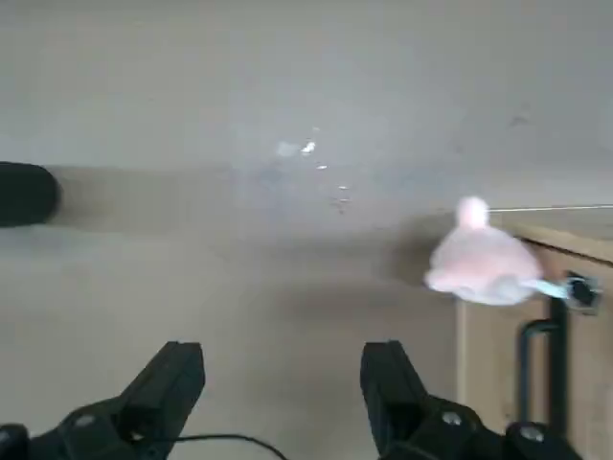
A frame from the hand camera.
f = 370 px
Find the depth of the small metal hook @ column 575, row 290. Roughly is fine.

12 in

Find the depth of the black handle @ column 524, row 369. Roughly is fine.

13 in

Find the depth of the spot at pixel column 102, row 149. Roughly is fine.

22 in

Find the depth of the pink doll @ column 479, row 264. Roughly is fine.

13 in

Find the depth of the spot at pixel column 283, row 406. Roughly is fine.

24 in

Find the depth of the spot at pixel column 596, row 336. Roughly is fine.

11 in

